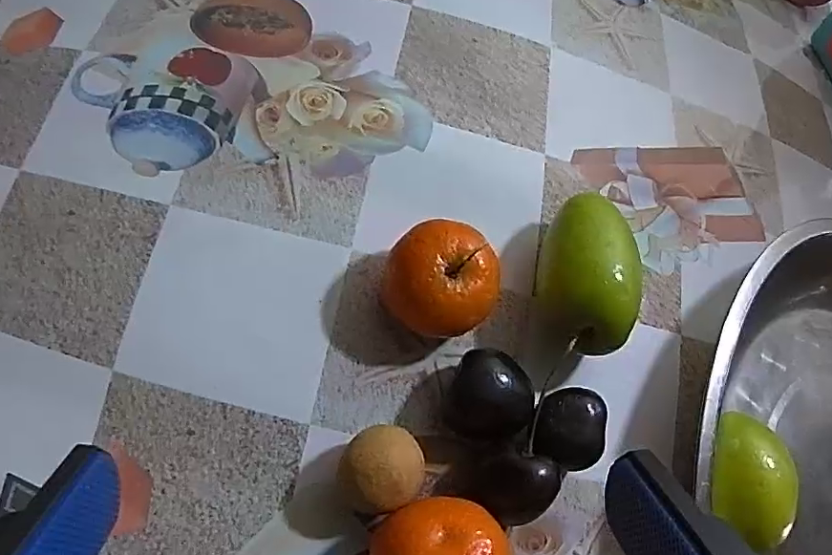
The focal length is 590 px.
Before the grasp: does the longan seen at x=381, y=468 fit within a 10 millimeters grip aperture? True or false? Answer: False
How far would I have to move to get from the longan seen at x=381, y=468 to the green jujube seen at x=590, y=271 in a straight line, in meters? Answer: ~0.088 meters
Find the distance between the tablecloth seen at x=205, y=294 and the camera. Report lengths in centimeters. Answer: I'd estimate 19.1 centimeters.
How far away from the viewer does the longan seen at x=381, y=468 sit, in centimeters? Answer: Approximately 15.6 centimeters.
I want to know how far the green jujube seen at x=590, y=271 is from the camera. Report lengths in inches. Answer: It's roughly 6.8 inches from the lens.
